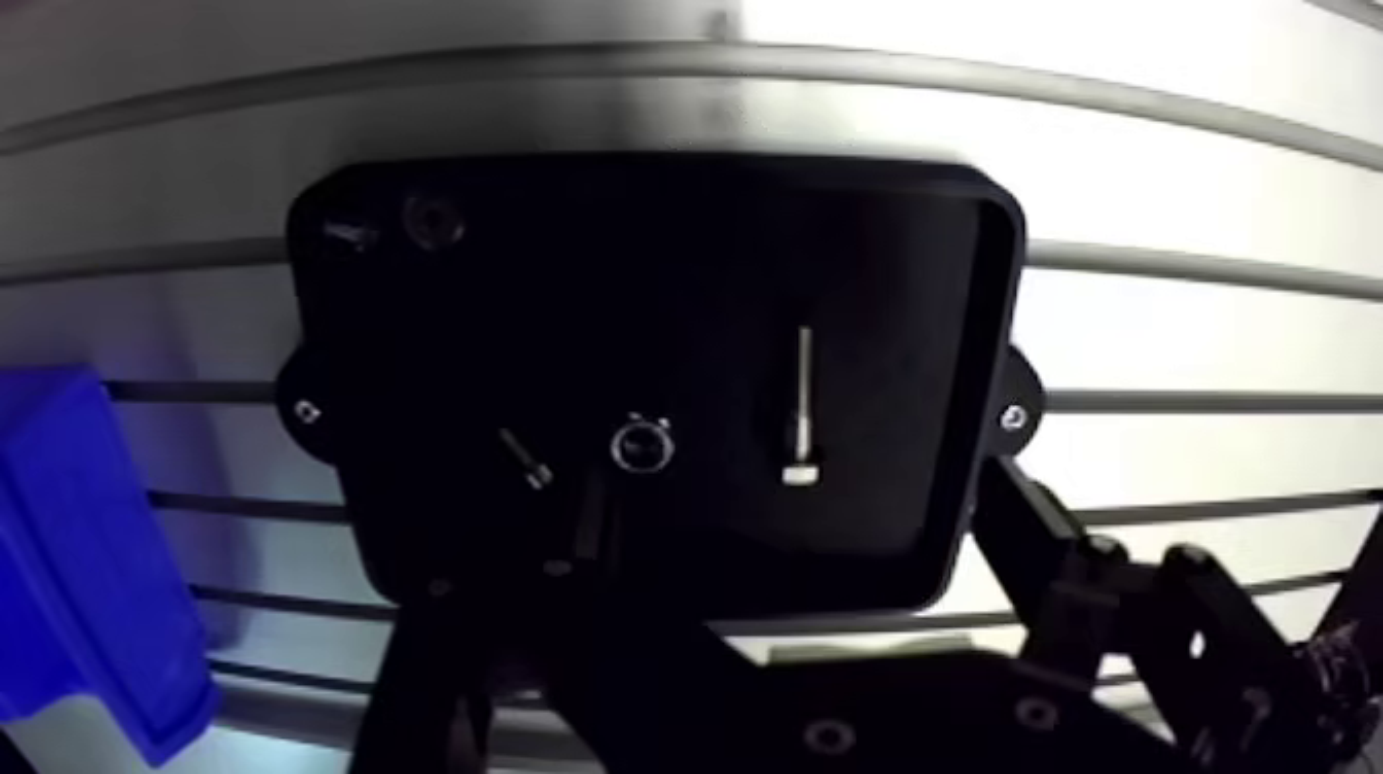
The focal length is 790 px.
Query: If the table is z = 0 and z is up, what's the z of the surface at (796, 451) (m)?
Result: Its height is 0.016 meters.
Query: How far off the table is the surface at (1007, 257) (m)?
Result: Its height is 0.017 meters.
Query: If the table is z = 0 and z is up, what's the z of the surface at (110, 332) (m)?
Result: It's 0.000 meters up.
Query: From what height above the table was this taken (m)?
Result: It's 0.208 meters up.
